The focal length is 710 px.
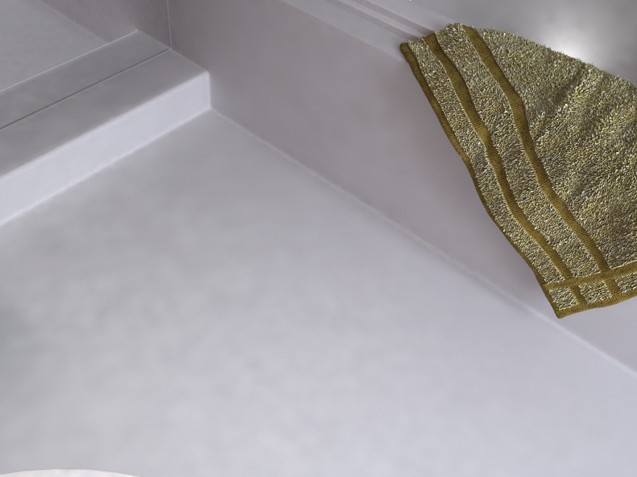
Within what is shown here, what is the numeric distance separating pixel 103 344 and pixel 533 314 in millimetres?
959

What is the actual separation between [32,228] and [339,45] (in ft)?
2.82

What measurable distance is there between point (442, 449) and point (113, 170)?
1100mm

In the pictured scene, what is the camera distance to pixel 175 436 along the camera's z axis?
138 centimetres

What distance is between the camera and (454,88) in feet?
4.76

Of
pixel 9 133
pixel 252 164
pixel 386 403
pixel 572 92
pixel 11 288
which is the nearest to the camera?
pixel 572 92

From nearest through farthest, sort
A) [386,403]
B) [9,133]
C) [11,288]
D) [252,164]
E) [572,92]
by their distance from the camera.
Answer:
[572,92] < [386,403] < [11,288] < [9,133] < [252,164]

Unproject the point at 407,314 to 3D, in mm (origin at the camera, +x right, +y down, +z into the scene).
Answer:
(202, 173, 1622)

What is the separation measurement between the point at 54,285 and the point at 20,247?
154 millimetres

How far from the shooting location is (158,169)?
1.91 m

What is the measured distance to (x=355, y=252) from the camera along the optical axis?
174cm

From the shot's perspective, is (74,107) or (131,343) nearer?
(131,343)

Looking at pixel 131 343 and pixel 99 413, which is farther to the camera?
pixel 131 343

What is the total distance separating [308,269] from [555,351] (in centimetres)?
58

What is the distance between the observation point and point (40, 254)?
1.67 metres

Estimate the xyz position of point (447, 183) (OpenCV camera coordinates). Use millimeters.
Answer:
(293, -125, 1628)

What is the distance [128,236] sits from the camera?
173cm

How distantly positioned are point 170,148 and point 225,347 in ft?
2.26

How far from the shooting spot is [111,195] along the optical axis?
182 centimetres

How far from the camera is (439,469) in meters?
1.37

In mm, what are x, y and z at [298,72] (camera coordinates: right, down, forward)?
(-50, -413, 1768)

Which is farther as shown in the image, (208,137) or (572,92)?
(208,137)

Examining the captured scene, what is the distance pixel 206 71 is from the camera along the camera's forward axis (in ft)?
6.63
